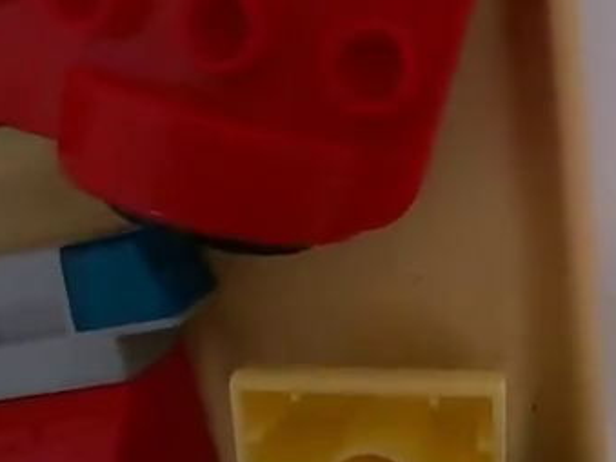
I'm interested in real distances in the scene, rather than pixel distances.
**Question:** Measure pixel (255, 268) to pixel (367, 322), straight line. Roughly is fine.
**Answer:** around 2 centimeters

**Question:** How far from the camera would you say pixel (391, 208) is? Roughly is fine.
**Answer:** around 8 centimeters

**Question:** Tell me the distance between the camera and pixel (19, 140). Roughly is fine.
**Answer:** around 11 centimeters

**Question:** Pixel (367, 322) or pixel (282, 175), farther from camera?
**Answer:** pixel (367, 322)

